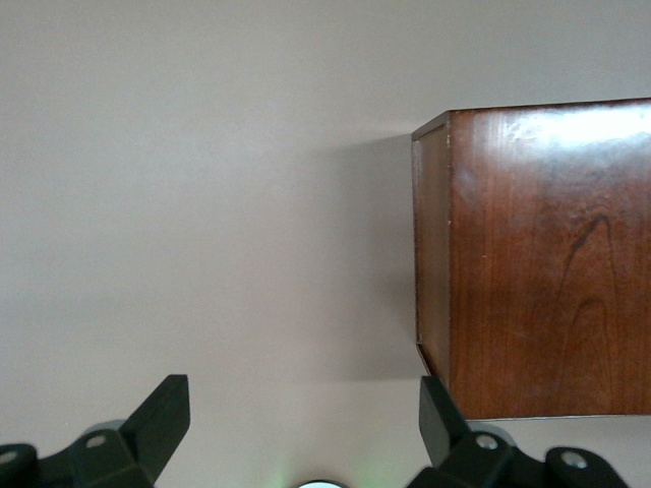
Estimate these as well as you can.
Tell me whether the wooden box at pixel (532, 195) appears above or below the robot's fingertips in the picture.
above
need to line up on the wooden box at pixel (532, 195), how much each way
right 219 mm; up 95 mm
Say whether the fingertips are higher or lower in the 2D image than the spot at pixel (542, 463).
higher
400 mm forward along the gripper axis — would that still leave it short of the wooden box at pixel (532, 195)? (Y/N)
N
